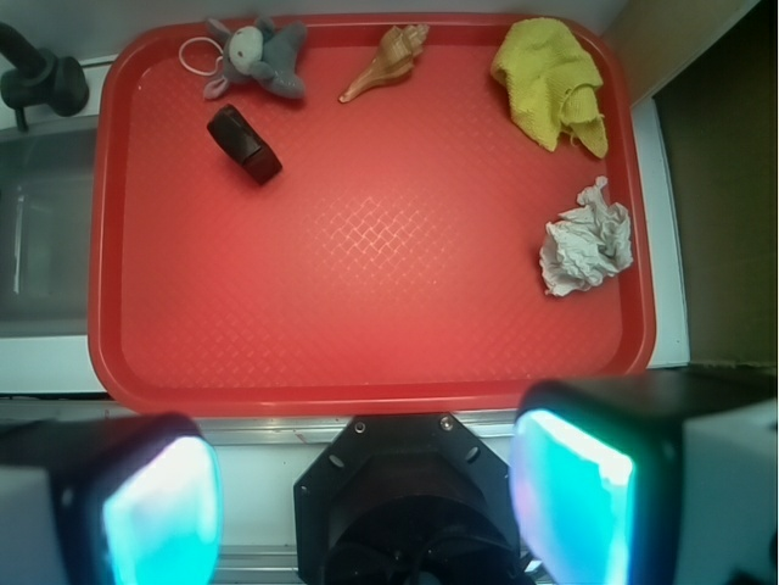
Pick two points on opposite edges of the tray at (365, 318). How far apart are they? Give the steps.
True size ≈ 41.1 cm
Opposite edges: (93, 220), (643, 209)
Size in the image = √((643 - 93)² + (220 - 209)²) = 550 px
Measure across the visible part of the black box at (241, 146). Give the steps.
True size ≈ 2.5 cm
Opposite edges: (230, 157), (257, 134)
Size in the image = √((257 - 230)² + (157 - 134)²) = 35 px
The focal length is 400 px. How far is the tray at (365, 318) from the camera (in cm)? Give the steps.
Distance = focal length × true size / size in the image = 400 × 41.1 / 550 = 29.9 cm
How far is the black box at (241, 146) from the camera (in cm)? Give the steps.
Distance = focal length × true size / size in the image = 400 × 2.5 / 35 = 28.6 cm
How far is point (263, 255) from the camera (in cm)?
29.8
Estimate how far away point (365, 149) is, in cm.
30.6
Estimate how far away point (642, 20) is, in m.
0.273
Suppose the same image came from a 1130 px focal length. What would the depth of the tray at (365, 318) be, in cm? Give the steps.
Distance = focal length × true size / size in the image = 1130 × 41.1 / 550 = 84.4 cm
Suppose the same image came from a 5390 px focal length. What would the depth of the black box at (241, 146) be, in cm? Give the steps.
Distance = focal length × true size / size in the image = 5390 × 2.5 / 35 = 385.0 cm
